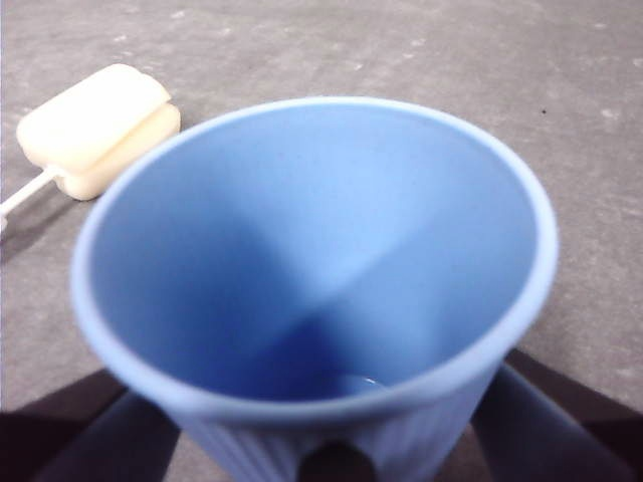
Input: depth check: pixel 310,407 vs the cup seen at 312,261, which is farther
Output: the cup seen at 312,261
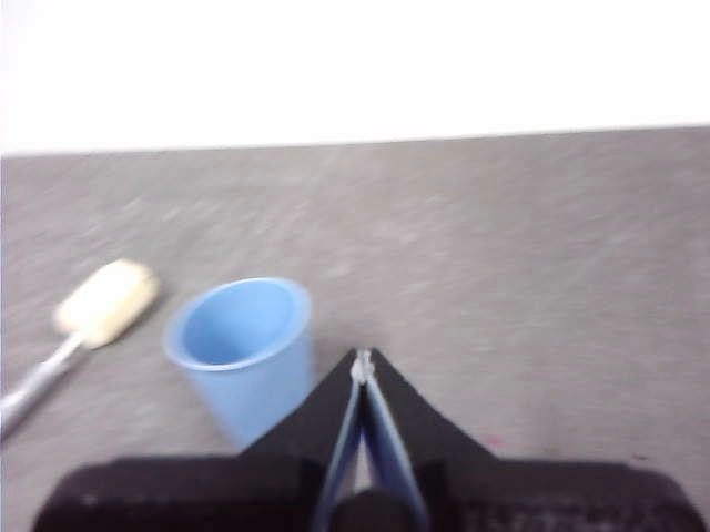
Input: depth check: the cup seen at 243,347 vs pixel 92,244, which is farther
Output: pixel 92,244
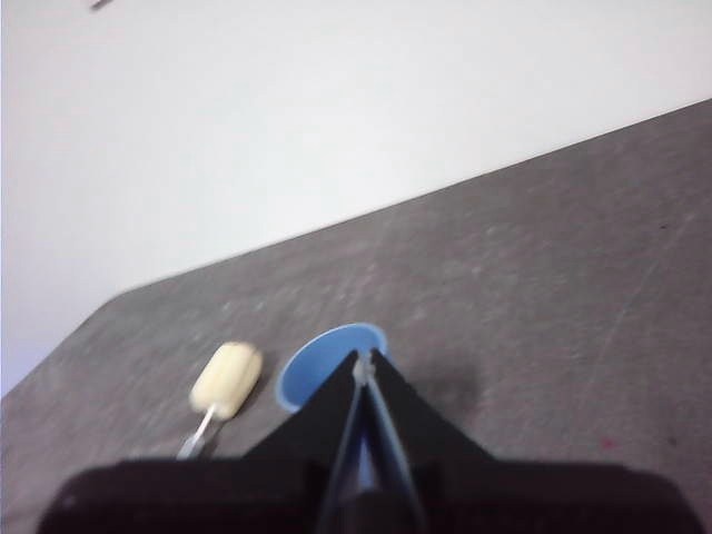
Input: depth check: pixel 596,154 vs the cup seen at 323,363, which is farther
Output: pixel 596,154
